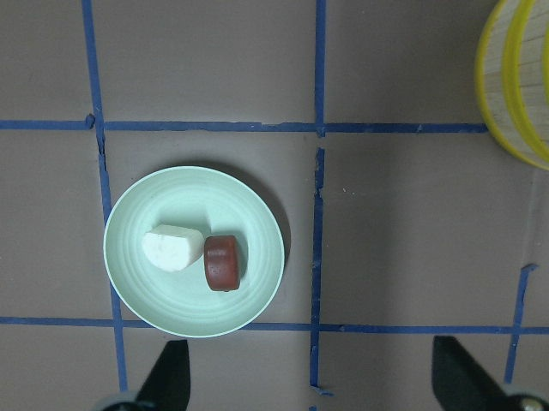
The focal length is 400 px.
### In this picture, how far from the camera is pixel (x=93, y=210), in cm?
45.8

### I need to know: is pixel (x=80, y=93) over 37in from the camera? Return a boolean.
False

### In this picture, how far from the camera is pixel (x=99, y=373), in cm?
50.6

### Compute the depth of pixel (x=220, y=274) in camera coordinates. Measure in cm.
42.5

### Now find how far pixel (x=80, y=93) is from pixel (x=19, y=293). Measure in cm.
25.6

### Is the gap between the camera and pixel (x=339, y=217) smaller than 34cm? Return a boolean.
False

